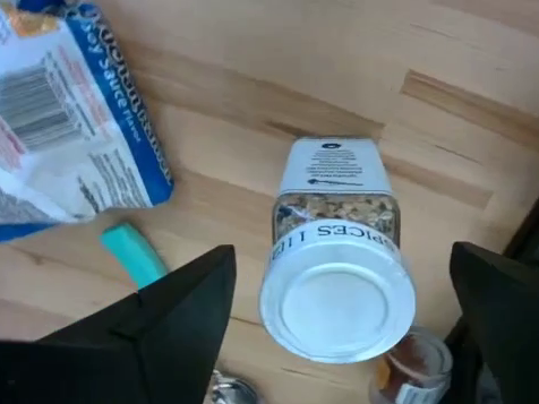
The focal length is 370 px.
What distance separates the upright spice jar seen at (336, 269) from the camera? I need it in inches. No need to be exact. approximately 4 inches
